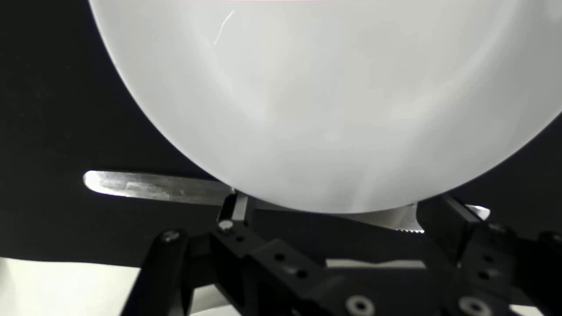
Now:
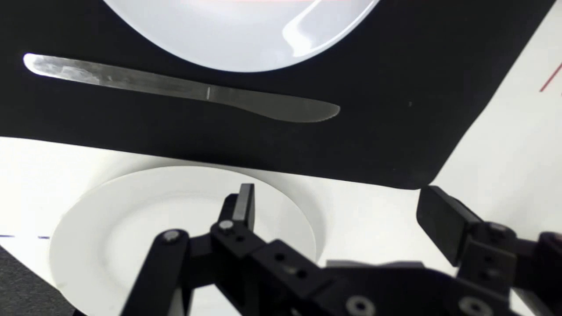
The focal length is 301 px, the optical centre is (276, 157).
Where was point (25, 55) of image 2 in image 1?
[86, 173]
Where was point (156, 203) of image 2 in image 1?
out of view
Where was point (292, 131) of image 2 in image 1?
[416, 241]
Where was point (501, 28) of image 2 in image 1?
out of view
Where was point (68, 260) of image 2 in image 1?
out of view
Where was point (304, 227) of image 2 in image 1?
out of view
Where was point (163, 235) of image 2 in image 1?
on the gripper
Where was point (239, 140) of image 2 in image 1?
[342, 255]
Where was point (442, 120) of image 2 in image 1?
out of view
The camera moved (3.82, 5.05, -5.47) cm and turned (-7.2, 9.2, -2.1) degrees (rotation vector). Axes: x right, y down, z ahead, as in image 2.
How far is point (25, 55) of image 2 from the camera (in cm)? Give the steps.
In image 1: (86, 173)
Lens distortion: small
Without the rotation = (86, 173) rotated by (7.2, -9.2, 2.1) degrees = (10, 126)
Parallax in y = 126 - 55 = 71 px
Pixels from centre = 126 - 157 = -31 px
Depth = (focal length × move down - pixels from centre × move ahead) / parallax = (301 × 5.05 - (-31) × (-5.47)) / 71 = (1520.05 - 169.57) / 71 = 1350.48 / 71 = 19.0 cm
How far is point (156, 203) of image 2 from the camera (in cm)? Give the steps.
In image 1: out of view, so can't triangulate
Depth by eye ≈ 26.1 cm
